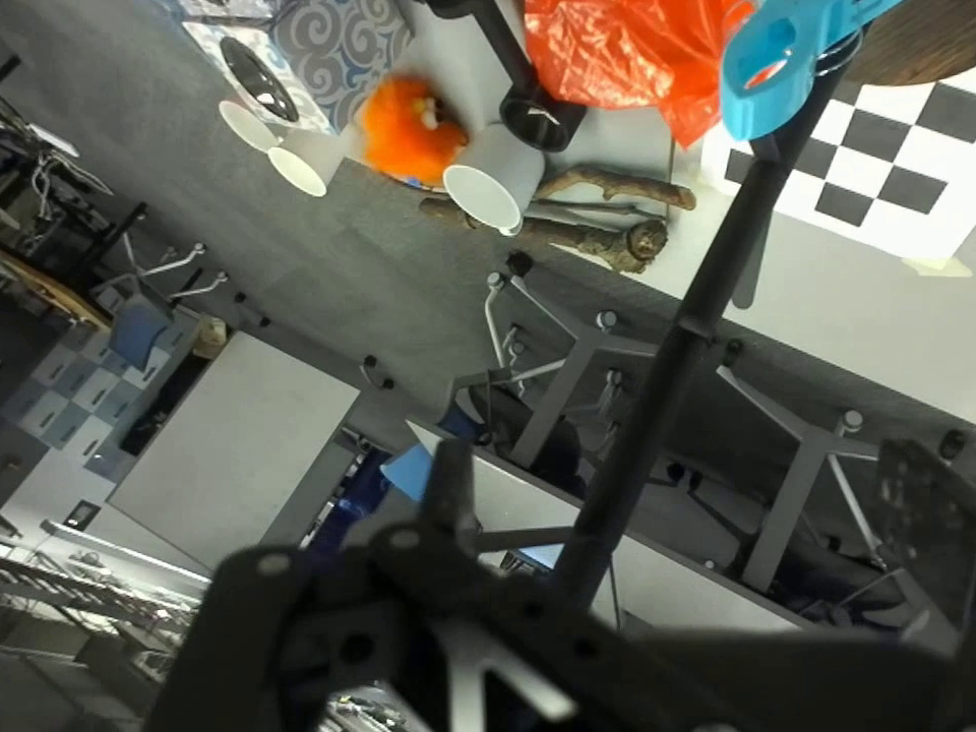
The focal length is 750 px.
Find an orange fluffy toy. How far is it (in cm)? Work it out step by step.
Location: (417, 140)
Opposite edges: (385, 173), (434, 94)
Size in the image = √((434 − 385)² + (173 − 94)²) = 93 px
Real size ≈ 9.6 cm
Distance from the camera = focal length × real size / size in the image = 750 × 9.6 / 93 = 77.4 cm
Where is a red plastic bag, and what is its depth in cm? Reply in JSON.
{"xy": [625, 54], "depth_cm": 55.4}
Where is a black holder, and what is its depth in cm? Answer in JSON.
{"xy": [539, 118], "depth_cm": 66.3}
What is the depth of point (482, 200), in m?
0.762
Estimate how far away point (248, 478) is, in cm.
535.5
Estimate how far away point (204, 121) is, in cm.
334.4
